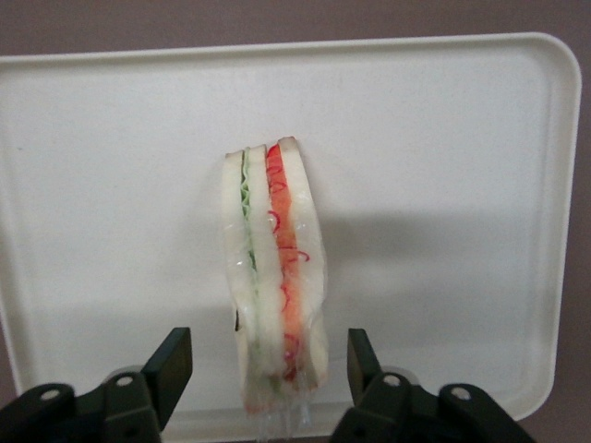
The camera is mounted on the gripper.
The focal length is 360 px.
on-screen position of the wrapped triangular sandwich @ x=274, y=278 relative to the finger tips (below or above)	above
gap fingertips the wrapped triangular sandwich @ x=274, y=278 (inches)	1
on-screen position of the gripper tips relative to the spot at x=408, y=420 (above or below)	above
